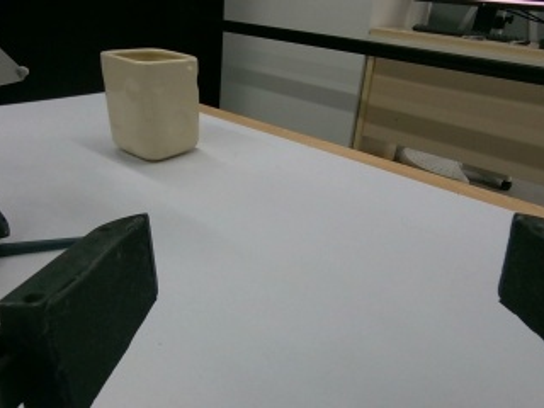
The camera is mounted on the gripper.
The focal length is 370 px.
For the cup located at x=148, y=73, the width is 9.6 cm.
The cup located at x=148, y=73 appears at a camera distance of 36.2 cm.
